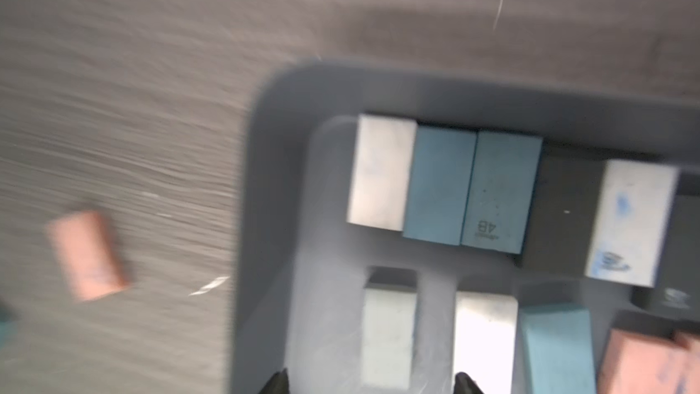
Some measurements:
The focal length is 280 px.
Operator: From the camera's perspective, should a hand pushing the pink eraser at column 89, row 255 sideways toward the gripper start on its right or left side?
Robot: Left.
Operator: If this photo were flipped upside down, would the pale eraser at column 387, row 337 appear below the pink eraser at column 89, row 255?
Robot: No.
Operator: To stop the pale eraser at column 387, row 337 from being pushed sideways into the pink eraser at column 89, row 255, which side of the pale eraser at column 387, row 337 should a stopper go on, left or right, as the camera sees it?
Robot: Left.
